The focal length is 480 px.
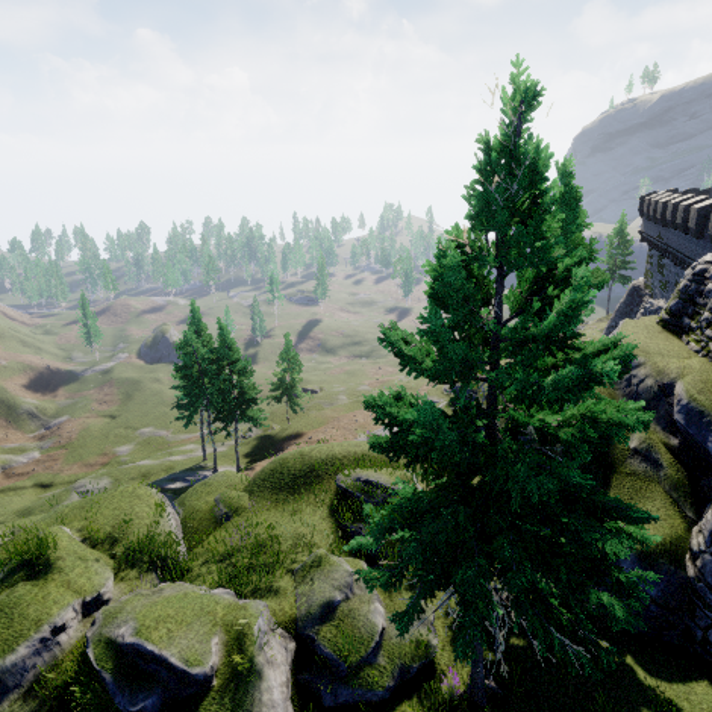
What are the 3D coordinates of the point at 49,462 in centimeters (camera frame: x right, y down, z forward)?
(-3559, 1213, 5877)

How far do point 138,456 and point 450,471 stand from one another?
56.2m

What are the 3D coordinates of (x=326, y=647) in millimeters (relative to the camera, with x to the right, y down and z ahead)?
(-664, 6752, 11932)

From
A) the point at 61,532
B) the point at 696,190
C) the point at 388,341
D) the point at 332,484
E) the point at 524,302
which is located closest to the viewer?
the point at 524,302

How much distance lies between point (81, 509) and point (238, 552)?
19.8 ft

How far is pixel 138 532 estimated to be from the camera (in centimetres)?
1545

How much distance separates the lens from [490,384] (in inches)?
315

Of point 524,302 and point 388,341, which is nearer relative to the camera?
point 524,302

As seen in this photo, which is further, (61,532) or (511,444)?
(61,532)

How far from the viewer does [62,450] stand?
61.2 metres

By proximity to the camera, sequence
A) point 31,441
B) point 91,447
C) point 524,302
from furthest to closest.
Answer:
point 31,441
point 91,447
point 524,302

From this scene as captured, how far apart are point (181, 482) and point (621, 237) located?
58584mm

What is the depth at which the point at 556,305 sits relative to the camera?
753 centimetres

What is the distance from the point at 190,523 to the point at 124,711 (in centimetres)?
1004

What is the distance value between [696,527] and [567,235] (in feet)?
29.3

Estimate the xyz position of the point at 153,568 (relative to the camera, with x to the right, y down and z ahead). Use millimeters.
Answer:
(-5948, 6210, 15074)

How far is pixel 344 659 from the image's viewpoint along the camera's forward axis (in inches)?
457

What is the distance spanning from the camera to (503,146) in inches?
292

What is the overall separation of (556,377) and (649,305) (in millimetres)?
35470

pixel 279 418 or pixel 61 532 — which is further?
pixel 279 418

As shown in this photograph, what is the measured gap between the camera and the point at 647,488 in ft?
47.0

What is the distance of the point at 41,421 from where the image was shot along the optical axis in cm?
7149

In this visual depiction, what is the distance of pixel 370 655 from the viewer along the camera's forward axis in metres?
12.0
